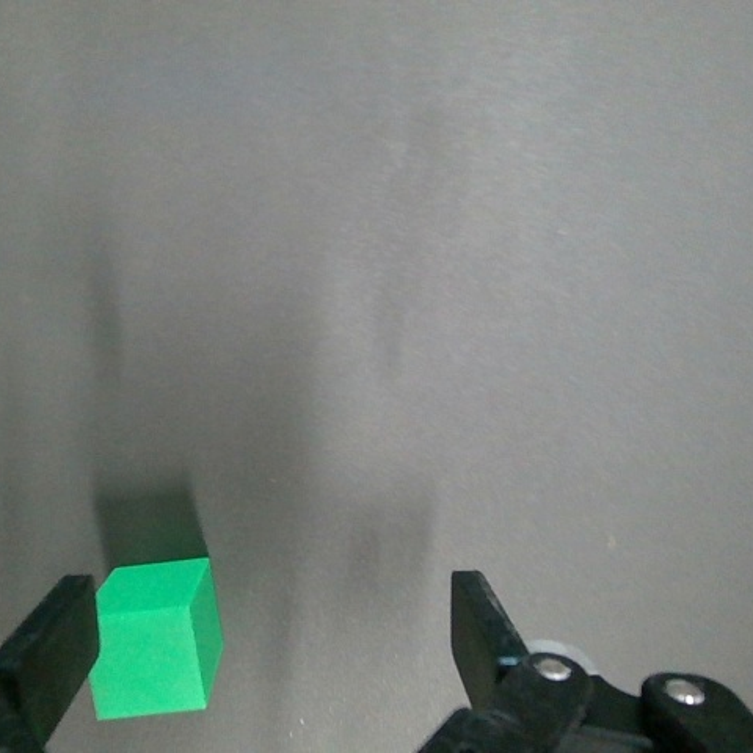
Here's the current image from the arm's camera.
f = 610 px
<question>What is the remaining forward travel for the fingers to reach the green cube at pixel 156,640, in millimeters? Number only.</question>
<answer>18</answer>
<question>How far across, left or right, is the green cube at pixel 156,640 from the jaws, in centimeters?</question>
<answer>left 3.8</answer>
